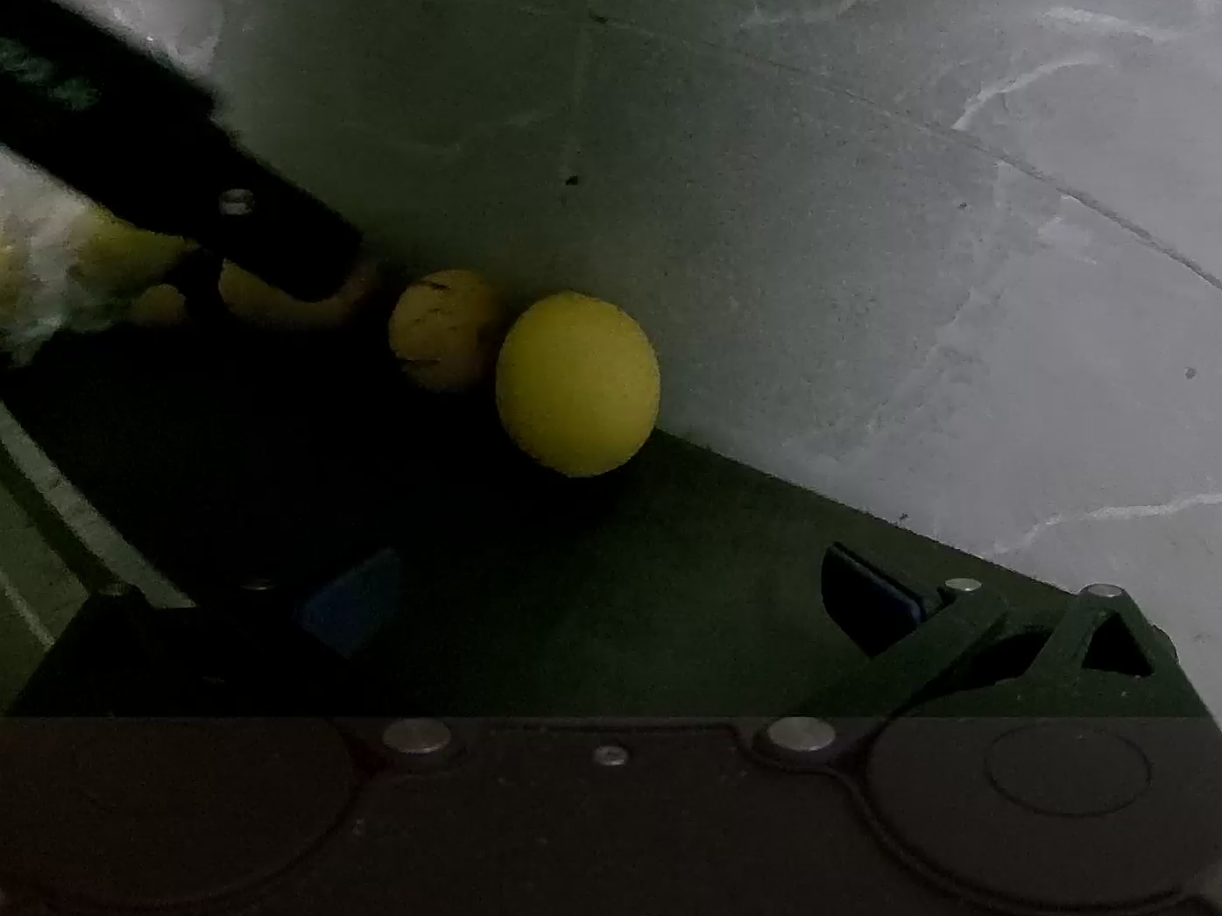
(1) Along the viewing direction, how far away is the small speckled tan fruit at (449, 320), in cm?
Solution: 22.7 cm from the camera.
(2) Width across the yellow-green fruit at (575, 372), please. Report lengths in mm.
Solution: Somewhere near 54 mm.
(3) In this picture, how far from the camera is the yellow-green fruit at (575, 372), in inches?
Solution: Maybe 8.0 in.
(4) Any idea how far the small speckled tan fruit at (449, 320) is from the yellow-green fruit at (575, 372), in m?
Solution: I'd say 0.055 m.
